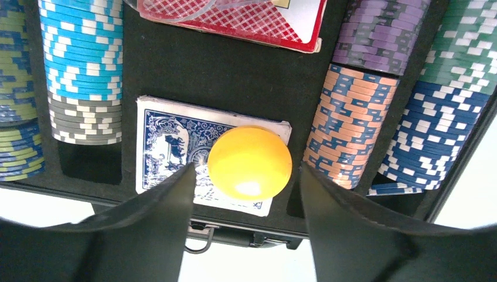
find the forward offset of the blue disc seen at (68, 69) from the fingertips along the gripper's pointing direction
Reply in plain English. Along the tool axis, the blue disc seen at (68, 69) sits beyond the tool tip by 2.7 centimeters.
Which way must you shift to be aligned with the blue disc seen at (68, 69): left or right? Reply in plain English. Relative to the gripper, the blue disc seen at (68, 69) is on the left.
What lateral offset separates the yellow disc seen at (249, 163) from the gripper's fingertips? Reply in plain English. The TCP must translate sideways to align with the yellow disc seen at (249, 163), by 0.1 centimeters to the right.
